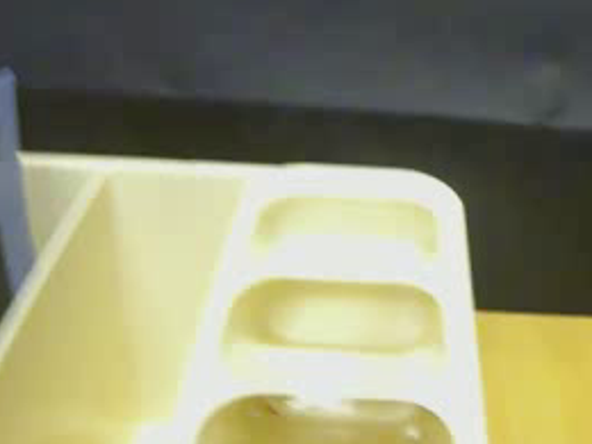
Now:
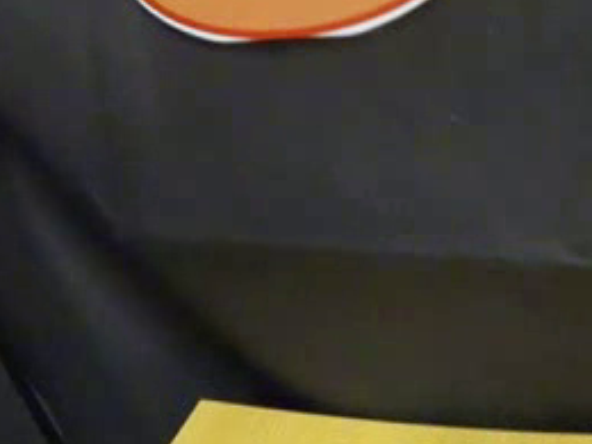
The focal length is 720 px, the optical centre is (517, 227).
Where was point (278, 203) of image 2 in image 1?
out of view
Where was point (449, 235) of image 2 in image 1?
[84, 79]
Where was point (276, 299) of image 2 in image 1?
out of view
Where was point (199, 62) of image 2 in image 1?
out of view
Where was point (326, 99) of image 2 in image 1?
out of view
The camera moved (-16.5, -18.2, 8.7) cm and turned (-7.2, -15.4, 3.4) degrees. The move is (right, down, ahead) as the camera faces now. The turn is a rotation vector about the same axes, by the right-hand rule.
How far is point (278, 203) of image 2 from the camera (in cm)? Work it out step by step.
Same point in image 1: out of view, so can't triangulate
Depth by eye ≈ 45.0 cm
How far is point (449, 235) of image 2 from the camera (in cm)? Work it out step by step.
Same point in image 1: (84, 79)
Lens distortion: too large to triangulate
Depth by eye ≈ 44.0 cm
